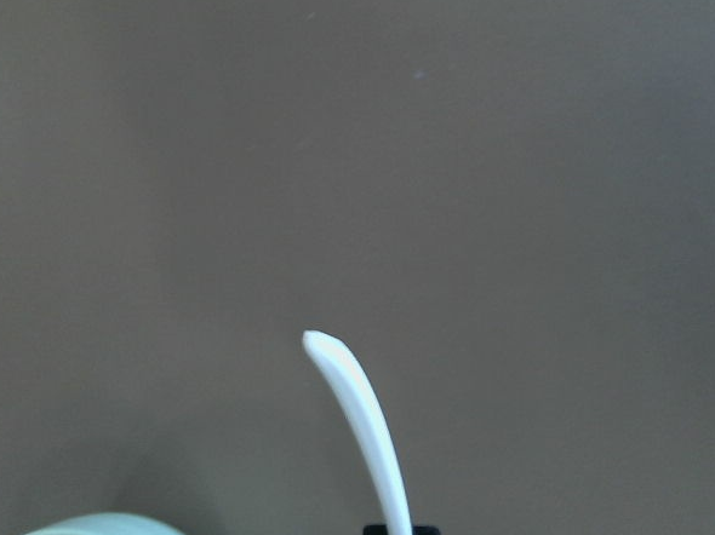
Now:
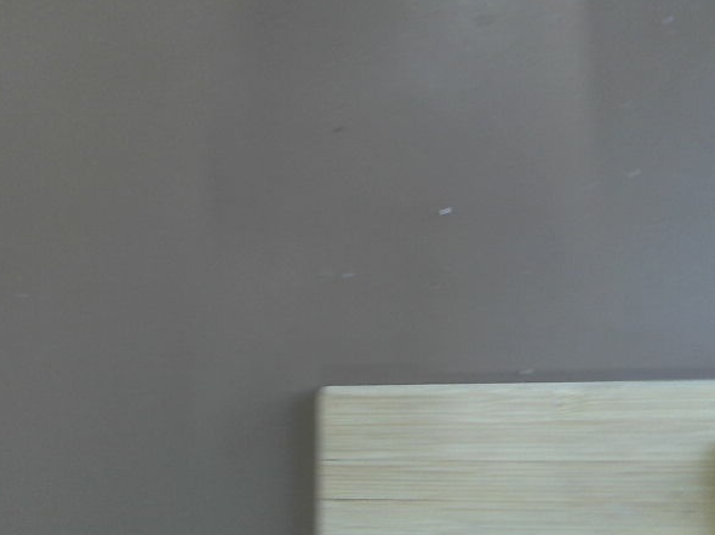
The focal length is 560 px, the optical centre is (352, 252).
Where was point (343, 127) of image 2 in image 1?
out of view
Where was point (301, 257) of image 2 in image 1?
out of view
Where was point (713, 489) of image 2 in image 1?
out of view
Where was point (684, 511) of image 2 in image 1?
out of view
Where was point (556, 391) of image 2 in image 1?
out of view
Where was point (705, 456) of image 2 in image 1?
out of view
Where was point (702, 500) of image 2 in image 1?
out of view
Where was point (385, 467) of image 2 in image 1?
out of view
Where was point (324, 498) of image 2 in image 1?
out of view
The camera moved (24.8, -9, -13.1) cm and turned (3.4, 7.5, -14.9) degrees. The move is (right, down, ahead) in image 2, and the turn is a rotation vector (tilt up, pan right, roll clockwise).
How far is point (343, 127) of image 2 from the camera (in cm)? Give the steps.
In image 1: out of view, so can't triangulate
Depth by eye: about 36.0 cm
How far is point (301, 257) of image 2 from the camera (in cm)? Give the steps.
In image 1: out of view, so can't triangulate
Depth by eye: about 35.9 cm
